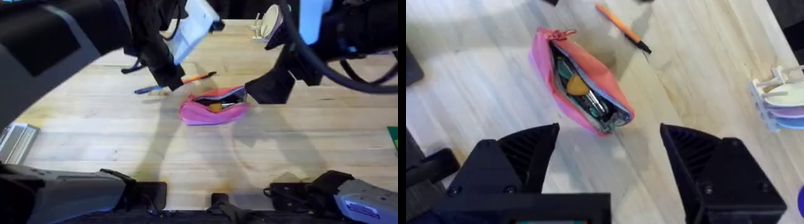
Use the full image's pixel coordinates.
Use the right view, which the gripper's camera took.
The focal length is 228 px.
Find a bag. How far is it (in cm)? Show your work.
Position in the image: (581, 88)
Edges: (546, 28), (612, 132)
Apparent span = sqrt((612 - 546)^2 + (132 - 28)^2) = 123 px
Physical span ≈ 20.9 cm
Distance = focal length * physical span / apparent span = 228 * 20.9 / 123 = 38.7 cm
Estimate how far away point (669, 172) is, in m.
0.472
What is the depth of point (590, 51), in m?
0.451
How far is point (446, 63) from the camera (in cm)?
41.1
